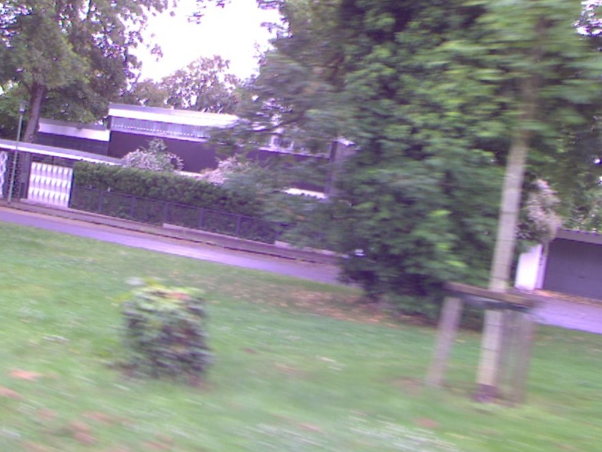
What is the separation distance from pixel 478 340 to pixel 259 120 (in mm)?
5701

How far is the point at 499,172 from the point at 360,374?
6336 millimetres

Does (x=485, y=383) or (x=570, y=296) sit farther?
(x=570, y=296)

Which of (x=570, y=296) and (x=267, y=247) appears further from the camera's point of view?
(x=267, y=247)

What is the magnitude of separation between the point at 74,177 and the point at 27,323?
1233 inches

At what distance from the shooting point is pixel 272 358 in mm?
7563

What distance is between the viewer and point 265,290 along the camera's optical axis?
46.3 feet

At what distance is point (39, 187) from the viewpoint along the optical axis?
38.7 meters

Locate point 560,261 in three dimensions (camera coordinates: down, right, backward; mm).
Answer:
(1334, 10257, -28902)

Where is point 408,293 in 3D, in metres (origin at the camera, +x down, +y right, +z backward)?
(1.12, 1.84, -12.43)

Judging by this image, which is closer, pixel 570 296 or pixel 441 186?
pixel 441 186

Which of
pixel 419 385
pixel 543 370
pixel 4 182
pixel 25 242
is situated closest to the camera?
pixel 419 385

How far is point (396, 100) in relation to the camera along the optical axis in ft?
40.6

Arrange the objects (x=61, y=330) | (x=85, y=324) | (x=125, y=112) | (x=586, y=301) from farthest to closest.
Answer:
(x=125, y=112), (x=586, y=301), (x=85, y=324), (x=61, y=330)

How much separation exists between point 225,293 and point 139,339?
270 inches

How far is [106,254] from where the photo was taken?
1702cm

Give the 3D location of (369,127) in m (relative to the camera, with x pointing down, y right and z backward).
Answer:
(-1.55, 1.12, -11.88)

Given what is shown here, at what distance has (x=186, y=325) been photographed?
6.06 m

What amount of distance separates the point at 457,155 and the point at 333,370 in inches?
181

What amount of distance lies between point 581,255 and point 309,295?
17.8 meters

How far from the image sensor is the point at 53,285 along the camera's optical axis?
420 inches

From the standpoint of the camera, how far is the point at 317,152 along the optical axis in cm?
1554

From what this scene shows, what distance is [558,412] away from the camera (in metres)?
6.60
